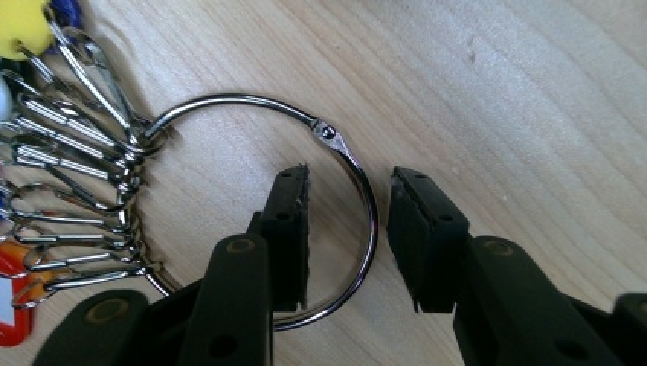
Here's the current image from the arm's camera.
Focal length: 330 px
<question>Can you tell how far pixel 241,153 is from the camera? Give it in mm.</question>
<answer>113</answer>
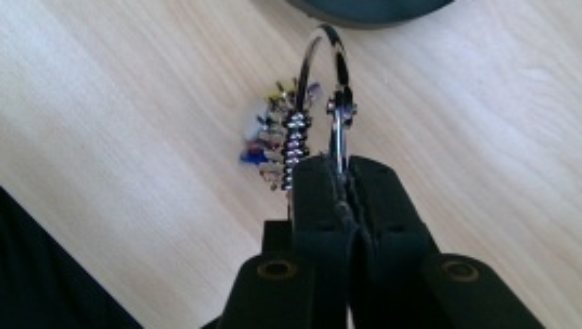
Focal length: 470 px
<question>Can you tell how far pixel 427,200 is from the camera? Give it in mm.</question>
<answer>292</answer>
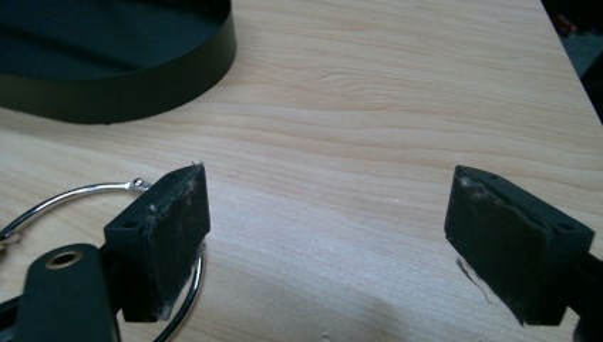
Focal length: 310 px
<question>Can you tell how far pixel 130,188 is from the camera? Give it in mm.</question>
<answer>150</answer>
